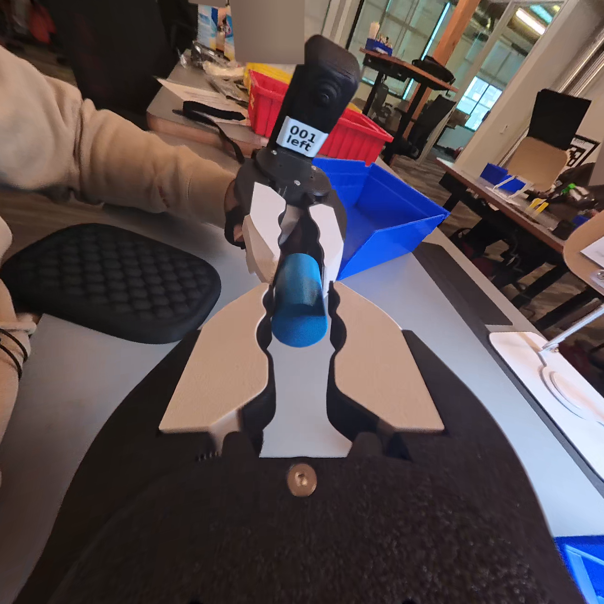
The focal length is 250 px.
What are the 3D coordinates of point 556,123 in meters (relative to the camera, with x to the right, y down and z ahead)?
(1.431, -1.004, 1.428)

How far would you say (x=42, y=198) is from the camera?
0.345 metres

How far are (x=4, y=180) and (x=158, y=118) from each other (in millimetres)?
411

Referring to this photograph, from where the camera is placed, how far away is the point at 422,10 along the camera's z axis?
4827 millimetres

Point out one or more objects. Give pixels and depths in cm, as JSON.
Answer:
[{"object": "open blue bin", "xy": [385, 219], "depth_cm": 58.6}, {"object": "cylinder", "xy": [299, 313], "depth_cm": 12.7}]

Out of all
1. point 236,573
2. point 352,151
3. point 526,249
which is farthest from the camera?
point 526,249

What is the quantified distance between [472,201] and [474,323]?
1.889 m

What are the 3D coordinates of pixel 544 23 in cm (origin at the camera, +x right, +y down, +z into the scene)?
(377.6, -433.5, 394.8)

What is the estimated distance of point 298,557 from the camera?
4.0 centimetres

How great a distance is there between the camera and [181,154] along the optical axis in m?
0.300

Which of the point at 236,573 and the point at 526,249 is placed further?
the point at 526,249

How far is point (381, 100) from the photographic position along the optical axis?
4803mm

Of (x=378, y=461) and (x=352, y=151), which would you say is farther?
(x=352, y=151)

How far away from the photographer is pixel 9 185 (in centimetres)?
25.8

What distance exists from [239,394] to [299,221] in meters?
0.193

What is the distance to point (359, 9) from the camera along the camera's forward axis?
349.6cm

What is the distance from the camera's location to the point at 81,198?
321mm

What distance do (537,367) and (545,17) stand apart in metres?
6.483
